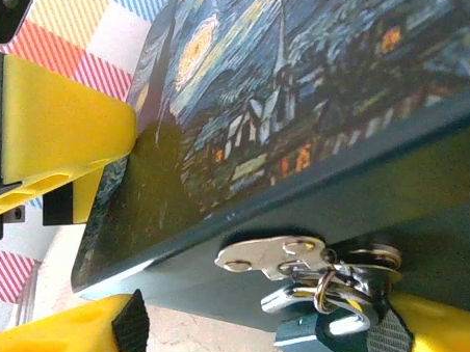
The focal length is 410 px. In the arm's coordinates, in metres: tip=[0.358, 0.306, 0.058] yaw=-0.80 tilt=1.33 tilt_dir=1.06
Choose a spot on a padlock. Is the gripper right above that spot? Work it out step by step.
Padlock: at (312, 337)
Going straight down, the gripper lands at: (254, 314)
Gap right in the image: about 0.000 m
Gap up in the image: about -0.001 m
Image right, in the arm's axes = (cos(yaw), sin(yaw)) = (cos(-0.80), sin(-0.80)) = (0.697, -0.717)
Image up, in the arm's axes = (-sin(yaw), cos(yaw)) = (0.717, 0.697)
Move = gap right * image right + gap up * image up = 0.000 * (0.697, -0.717) + (-0.001) * (0.717, 0.697) = (-0.001, -0.001) m
Target = tip + move = (0.358, 0.306) + (-0.001, -0.001) = (0.357, 0.305) m
Length of the move = sqrt((-0.001)^2 + (-0.001)^2) = 0.001 m
Lined up (within 0.02 m)? 0.001 < 0.02, so yes
